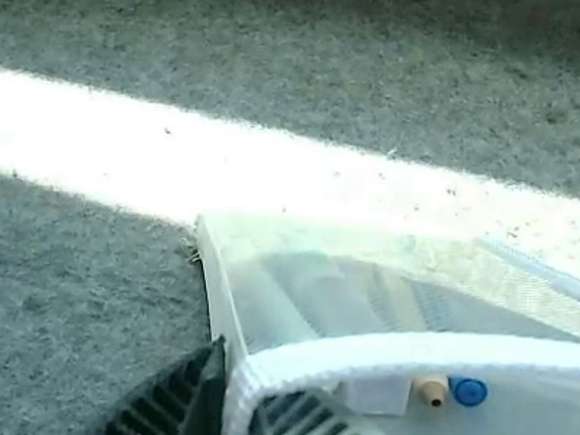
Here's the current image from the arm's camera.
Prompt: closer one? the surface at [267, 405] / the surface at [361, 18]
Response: surface at [267, 405]

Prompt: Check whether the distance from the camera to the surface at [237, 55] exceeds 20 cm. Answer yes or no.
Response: Yes.

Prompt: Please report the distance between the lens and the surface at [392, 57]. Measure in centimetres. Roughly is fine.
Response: 38

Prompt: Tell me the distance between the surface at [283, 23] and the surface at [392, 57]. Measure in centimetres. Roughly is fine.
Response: 6

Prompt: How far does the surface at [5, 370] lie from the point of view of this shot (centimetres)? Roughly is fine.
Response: 27

